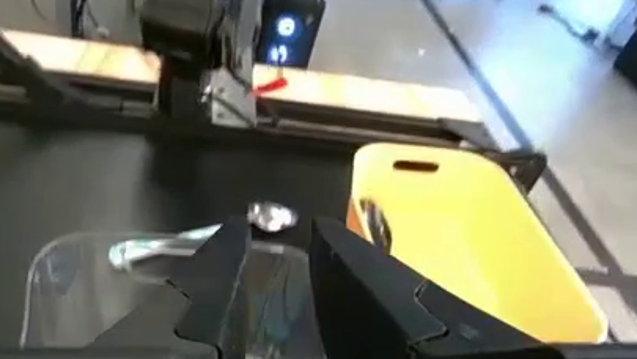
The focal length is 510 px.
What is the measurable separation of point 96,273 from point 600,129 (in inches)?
114.43

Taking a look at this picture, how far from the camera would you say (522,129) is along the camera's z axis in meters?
2.570

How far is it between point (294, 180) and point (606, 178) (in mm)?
2236

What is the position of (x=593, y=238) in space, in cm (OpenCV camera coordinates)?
(98.9, 21.2, 203.7)

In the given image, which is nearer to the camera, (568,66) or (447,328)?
(447,328)

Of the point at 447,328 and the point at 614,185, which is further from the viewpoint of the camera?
the point at 614,185

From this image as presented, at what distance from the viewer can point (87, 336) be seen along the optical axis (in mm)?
323

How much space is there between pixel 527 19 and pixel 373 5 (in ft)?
4.011

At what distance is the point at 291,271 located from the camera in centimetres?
31.8

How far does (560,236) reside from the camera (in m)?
1.995

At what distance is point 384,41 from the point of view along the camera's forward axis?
3.038 m

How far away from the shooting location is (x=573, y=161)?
245.2cm

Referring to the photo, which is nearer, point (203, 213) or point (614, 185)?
point (203, 213)

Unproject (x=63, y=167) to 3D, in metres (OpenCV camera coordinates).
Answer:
(-0.246, -0.011, 0.463)

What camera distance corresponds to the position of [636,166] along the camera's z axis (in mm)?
2543

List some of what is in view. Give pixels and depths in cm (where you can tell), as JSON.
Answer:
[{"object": "clear bin", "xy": [81, 271]}, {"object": "spoon", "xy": [269, 221], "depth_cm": 47.6}, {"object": "orange bin", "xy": [458, 246], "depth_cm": 51.4}]

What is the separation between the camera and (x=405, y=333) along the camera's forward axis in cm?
6.5

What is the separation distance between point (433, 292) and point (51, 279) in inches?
10.02
